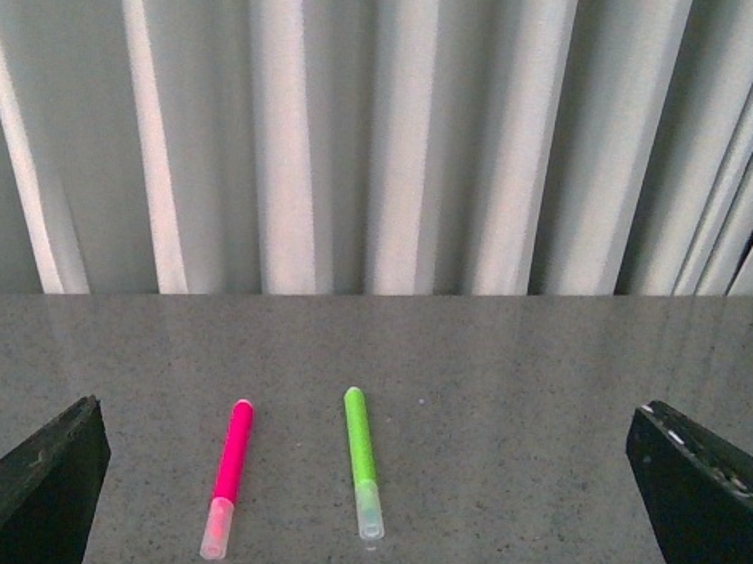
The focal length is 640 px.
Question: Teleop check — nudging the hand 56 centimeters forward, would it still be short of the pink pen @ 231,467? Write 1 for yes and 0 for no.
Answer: 0

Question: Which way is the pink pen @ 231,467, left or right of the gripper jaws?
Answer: left

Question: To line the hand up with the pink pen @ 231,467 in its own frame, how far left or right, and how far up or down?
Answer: left 6.0 centimeters, down 26.7 centimeters

